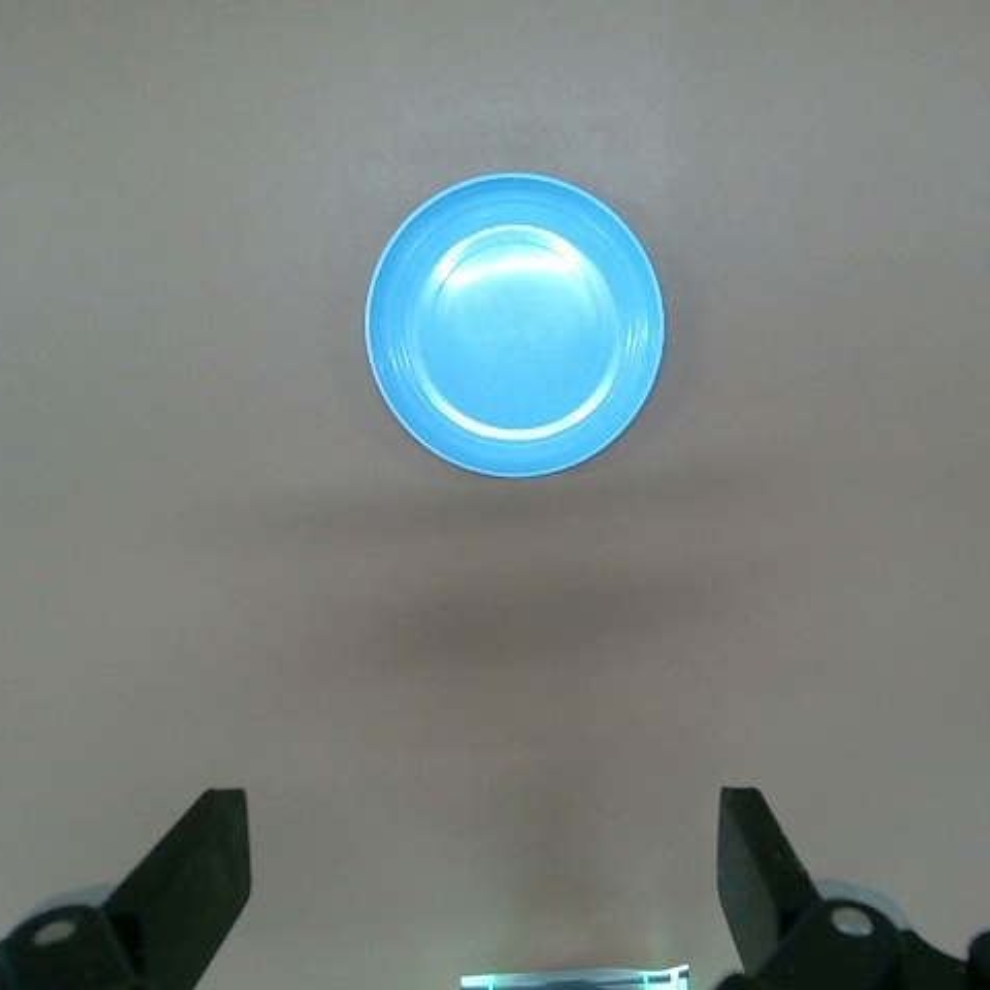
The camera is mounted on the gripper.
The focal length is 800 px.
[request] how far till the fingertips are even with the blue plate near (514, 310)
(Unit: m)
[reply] 0.40 m
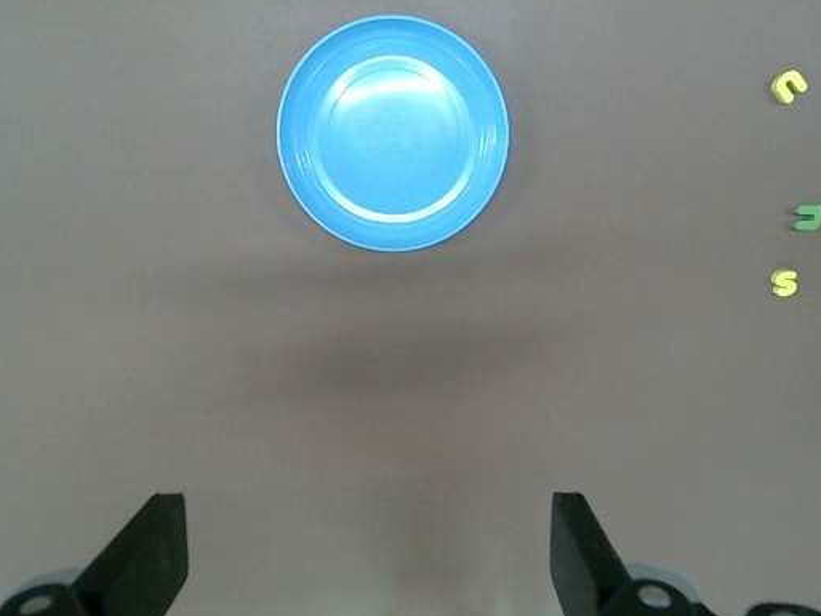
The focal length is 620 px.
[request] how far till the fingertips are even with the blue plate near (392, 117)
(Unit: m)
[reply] 0.39 m
